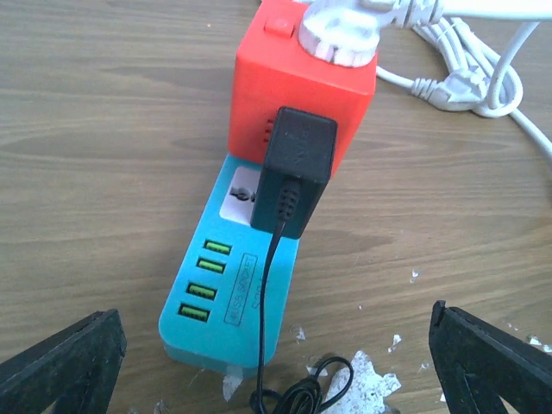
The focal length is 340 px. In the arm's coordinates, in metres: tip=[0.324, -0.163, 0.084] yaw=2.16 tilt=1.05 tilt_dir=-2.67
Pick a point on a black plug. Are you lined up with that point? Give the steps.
Black plug: at (297, 163)
Spot straight below the gripper: (256, 360)
Gap right in the picture ≈ 0.008 m
Gap up in the picture ≈ 0.060 m
Picture right, in the arm's axes = (cos(yaw), sin(yaw)) = (cos(2.16), sin(2.16)) = (-0.556, 0.831)
Picture up, in the arm's axes = (-sin(yaw), cos(yaw)) = (-0.831, -0.556)
Move = gap right × picture right + gap up × picture up = 0.008 × (-0.556, 0.831) + 0.060 × (-0.831, -0.556) = (-0.054, -0.027) m
Goal = tip + move = (0.324, -0.163) + (-0.054, -0.027) = (0.270, -0.190) m
Length of the move = √((-0.054)² + (-0.027)²) = 0.060 m
Lined up (within 0.02 m)? 0.060 ≥ 0.02, so no
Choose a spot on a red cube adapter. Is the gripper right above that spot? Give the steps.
Red cube adapter: at (277, 75)
Spot straight below the gripper: (256, 360)
Gap right in the picture ≈ -0.001 m
Gap up in the picture ≈ 0.096 m
Picture right, in the arm's axes = (cos(yaw), sin(yaw)) = (cos(2.16), sin(2.16)) = (-0.556, 0.831)
Picture up, in the arm's axes = (-sin(yaw), cos(yaw)) = (-0.831, -0.556)
Move = gap right × picture right + gap up × picture up = -0.001 × (-0.556, 0.831) + 0.096 × (-0.831, -0.556) = (-0.079, -0.054) m
Goal = tip + move = (0.324, -0.163) + (-0.079, -0.054) = (0.245, -0.217) m
Length of the move = √((-0.079)² + (-0.054)²) = 0.096 m
Lined up (within 0.02 m)? 0.096 ≥ 0.02, so no
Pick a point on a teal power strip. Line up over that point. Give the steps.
Teal power strip: at (210, 315)
Spot straight below the gripper: (256, 360)
Gap right in the picture ≈ -0.019 m
Gap up in the picture ≈ 0.016 m
Picture right, in the arm's axes = (cos(yaw), sin(yaw)) = (cos(2.16), sin(2.16)) = (-0.556, 0.831)
Picture up, in the arm's axes = (-sin(yaw), cos(yaw)) = (-0.831, -0.556)
Move = gap right × picture right + gap up × picture up = -0.019 × (-0.556, 0.831) + 0.016 × (-0.831, -0.556) = (-0.003, -0.025) m
Goal = tip + move = (0.324, -0.163) + (-0.003, -0.025) = (0.321, -0.188) m
Length of the move = √((-0.003)² + (-0.025)²) = 0.025 m
Lined up before moving (within 0.02 m)? 0.025 ≥ 0.02, so no
